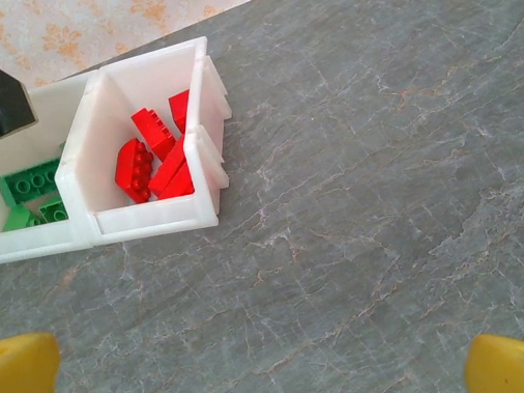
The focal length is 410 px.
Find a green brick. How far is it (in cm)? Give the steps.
Pixel: (26, 185)
Edges: (27, 169), (36, 197)
Size in pixels = sqrt((36 - 27)^2 + (197 - 169)^2) = 29 px
True size ≈ 3.0 cm
Distance = focal length * true size / size in pixels = 410 * 3.0 / 29 = 42.4 cm
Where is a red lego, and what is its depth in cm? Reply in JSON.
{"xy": [132, 171], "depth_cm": 37.7}
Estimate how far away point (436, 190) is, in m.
0.313
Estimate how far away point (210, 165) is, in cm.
33.1
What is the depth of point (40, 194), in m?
0.407
